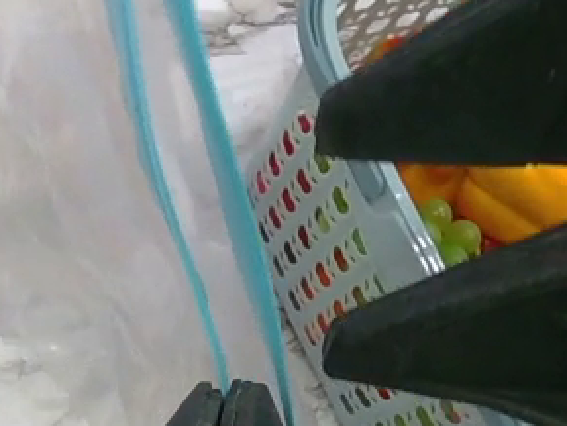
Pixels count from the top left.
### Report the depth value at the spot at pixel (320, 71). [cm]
33.3 cm.

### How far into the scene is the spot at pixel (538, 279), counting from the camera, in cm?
10.5 cm.

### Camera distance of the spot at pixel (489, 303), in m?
0.109 m.

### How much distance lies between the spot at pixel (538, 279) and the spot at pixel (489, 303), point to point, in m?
0.008 m.

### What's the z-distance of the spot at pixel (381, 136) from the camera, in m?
0.167 m.

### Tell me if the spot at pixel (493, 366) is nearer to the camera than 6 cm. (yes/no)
No.

